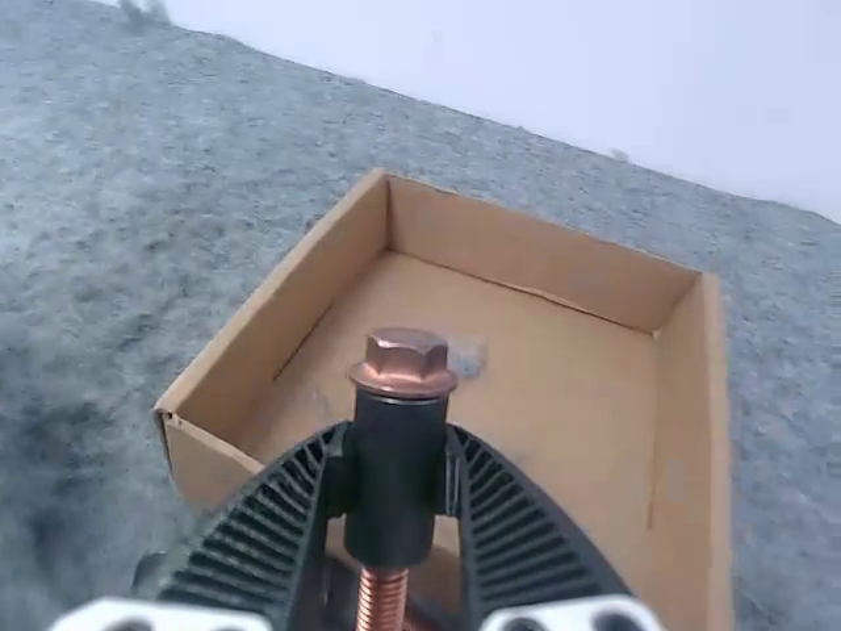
- Width across the black sleeve at pixel <392, 493>, please. Report lengths in mm. Answer in JSON.
- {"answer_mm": 18}
- Based on this photo, what's the distance between the copper bolt at pixel <404, 362> and the black sleeve at pixel <392, 493>? Report lengths in mm. Answer in JSON.
- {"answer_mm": 25}
